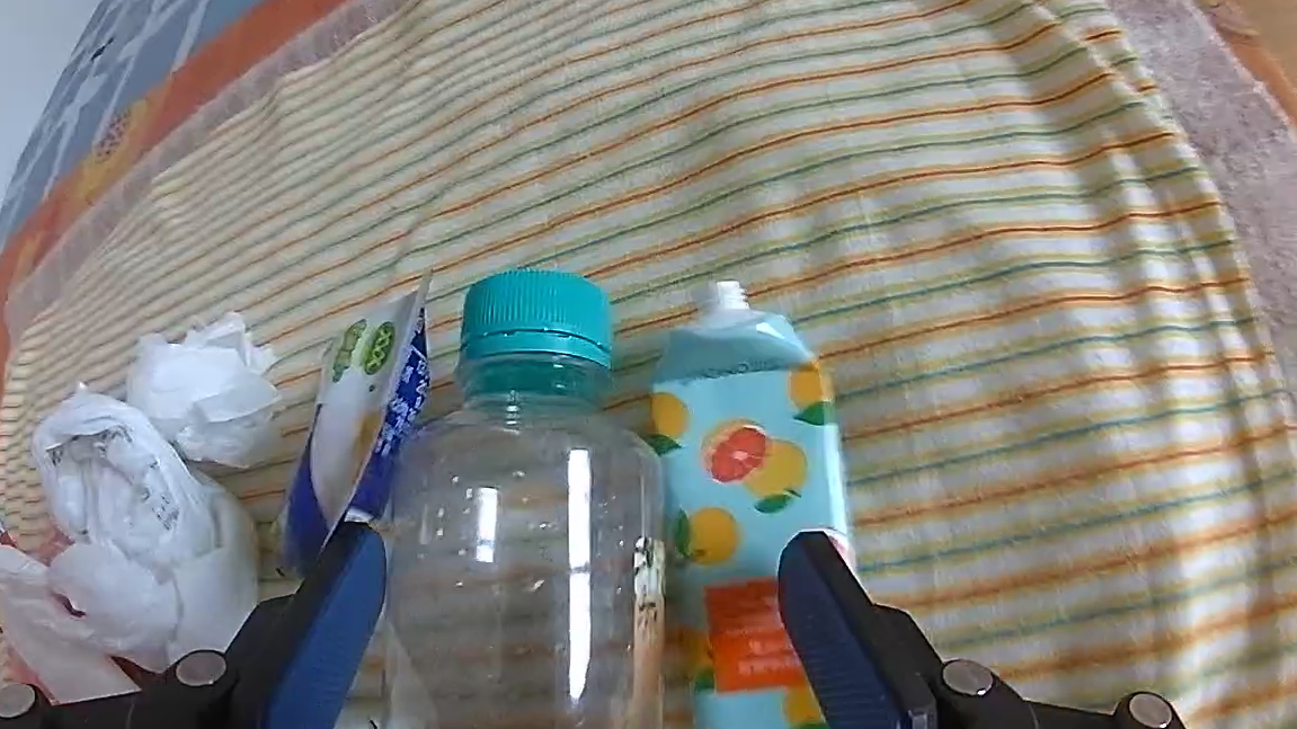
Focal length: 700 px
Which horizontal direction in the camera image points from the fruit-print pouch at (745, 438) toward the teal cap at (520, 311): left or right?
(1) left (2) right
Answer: 1
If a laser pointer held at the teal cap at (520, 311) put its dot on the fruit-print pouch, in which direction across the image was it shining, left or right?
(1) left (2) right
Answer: 2
